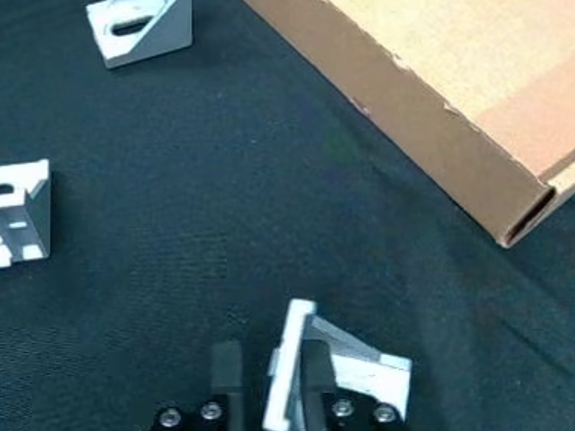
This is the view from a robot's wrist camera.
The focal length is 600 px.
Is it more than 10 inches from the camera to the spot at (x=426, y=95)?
No.
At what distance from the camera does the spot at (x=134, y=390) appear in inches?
7.6 inches.
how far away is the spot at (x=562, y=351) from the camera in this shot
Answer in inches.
8.7 inches.
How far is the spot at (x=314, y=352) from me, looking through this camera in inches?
6.1 inches.
